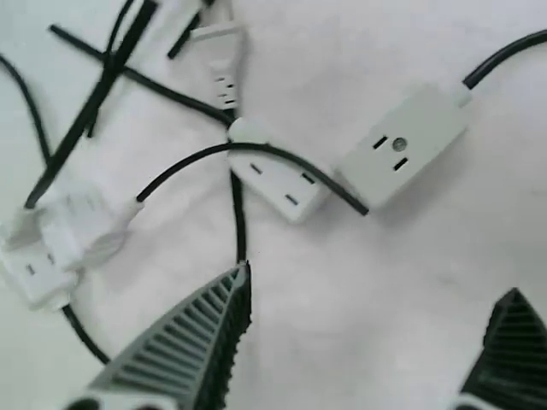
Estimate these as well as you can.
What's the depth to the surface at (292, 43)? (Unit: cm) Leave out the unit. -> 18.3
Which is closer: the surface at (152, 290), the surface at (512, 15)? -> surface at (512, 15)
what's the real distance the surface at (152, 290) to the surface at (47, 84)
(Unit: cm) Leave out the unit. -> 13.9
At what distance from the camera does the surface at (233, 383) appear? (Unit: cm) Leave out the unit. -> 21.6
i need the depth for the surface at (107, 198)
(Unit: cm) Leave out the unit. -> 22.9
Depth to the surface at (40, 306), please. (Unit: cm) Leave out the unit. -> 23.0
